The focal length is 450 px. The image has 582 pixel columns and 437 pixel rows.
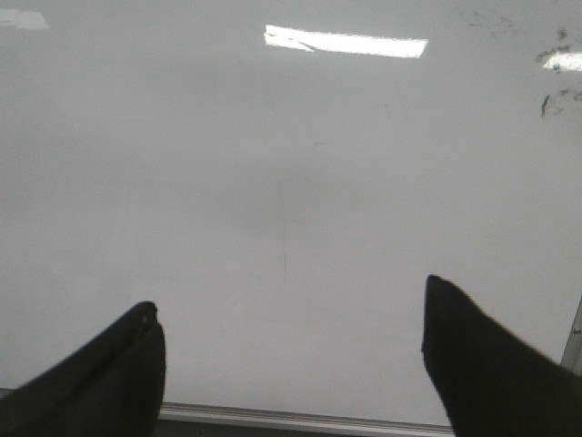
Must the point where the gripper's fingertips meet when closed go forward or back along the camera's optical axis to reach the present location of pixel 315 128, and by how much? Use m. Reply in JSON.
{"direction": "forward", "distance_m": 0.213}

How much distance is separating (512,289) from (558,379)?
0.323 m

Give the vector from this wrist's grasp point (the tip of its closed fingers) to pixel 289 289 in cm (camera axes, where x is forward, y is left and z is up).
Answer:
(25.6, 0.2, -3.5)

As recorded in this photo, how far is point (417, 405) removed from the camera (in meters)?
0.409

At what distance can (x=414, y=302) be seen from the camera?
37.3cm

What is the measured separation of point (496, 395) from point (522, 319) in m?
0.337

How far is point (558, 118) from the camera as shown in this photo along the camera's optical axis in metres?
0.321

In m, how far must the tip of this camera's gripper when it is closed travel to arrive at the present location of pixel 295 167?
0.232

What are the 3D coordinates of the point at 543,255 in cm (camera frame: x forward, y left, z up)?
(35.4, -20.0, -3.7)

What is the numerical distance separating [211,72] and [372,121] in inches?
4.76

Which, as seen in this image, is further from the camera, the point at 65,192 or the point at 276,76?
the point at 65,192

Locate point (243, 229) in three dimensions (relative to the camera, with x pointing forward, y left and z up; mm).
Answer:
(357, 36, -17)

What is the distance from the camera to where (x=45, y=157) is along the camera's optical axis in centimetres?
34.5

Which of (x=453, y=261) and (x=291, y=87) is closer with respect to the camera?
(x=291, y=87)

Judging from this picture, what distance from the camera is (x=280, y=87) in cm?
32.2

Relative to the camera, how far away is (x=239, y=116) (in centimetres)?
32.9

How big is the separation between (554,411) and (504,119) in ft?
0.976

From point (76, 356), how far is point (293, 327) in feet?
1.020

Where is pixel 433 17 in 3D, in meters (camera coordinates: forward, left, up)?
(0.304, -0.098, 0.128)

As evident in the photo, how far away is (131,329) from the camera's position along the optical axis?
3.79 inches

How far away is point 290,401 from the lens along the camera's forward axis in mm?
411

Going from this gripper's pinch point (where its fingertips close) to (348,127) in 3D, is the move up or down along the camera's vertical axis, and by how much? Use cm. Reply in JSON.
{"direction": "up", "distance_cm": 9.1}

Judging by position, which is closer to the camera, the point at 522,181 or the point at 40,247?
the point at 522,181

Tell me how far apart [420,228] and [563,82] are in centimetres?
14.0

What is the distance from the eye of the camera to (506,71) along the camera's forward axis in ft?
1.026
